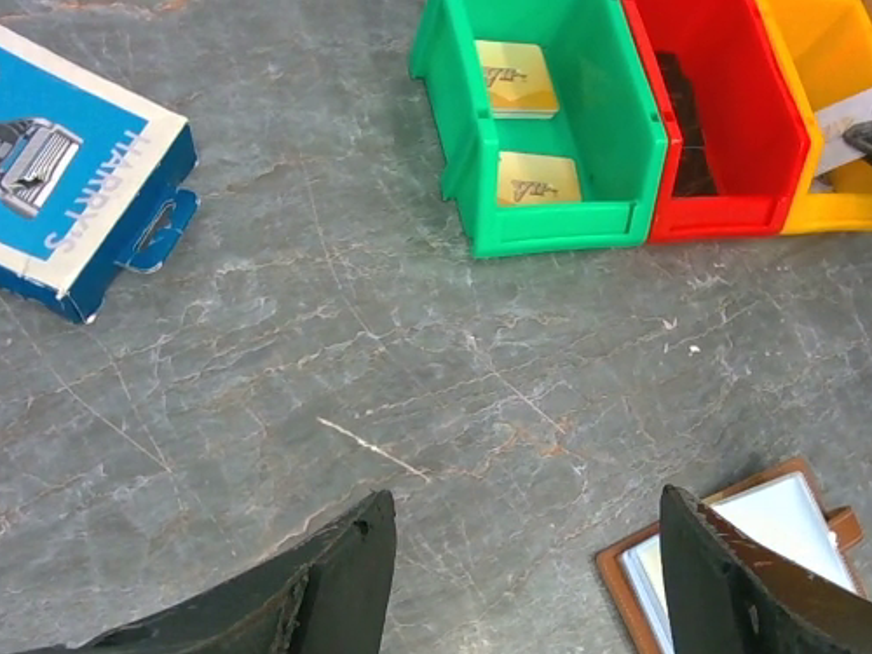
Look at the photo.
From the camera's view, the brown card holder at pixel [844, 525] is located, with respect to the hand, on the right.
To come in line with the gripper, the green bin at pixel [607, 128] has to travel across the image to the left.
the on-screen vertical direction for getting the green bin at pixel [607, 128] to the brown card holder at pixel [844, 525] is down
